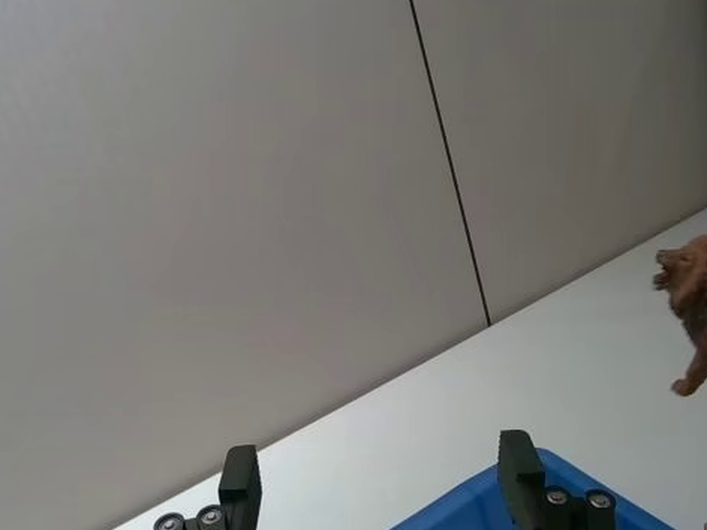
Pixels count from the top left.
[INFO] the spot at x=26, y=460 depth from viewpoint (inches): 18.5
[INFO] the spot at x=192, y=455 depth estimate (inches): 21.1
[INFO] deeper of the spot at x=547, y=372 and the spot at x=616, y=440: spot at x=547, y=372
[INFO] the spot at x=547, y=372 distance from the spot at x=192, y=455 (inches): 13.1
